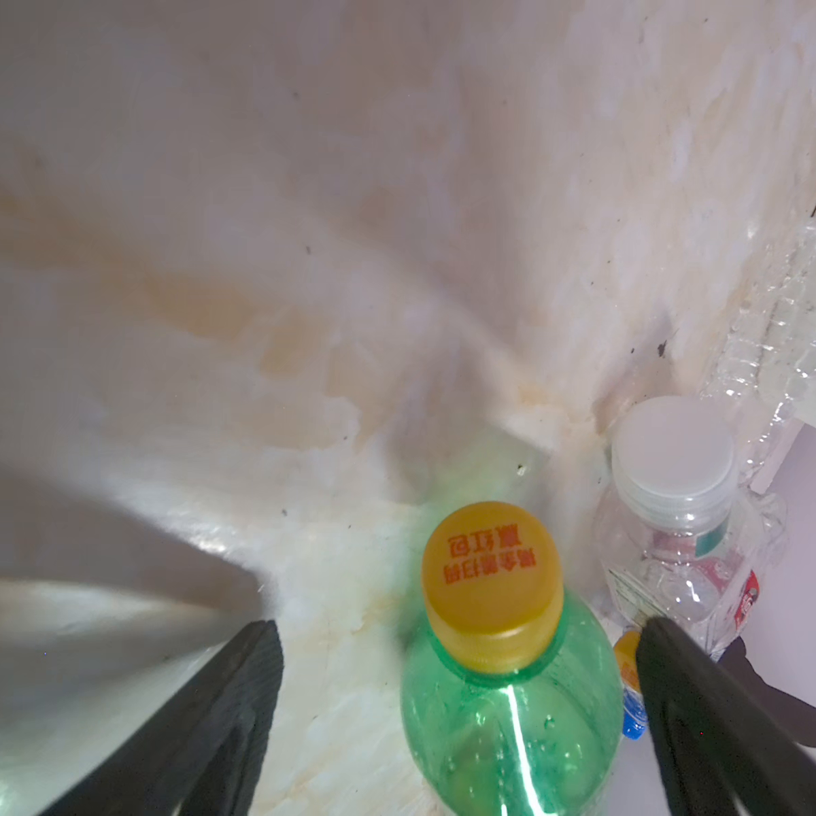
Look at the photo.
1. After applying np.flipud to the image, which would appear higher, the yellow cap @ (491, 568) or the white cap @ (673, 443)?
The yellow cap
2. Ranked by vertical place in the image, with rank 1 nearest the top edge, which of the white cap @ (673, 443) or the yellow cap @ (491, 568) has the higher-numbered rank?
The yellow cap
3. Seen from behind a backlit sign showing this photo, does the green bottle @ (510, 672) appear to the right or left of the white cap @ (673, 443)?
Right
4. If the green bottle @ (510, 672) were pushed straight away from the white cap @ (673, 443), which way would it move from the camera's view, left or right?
Left
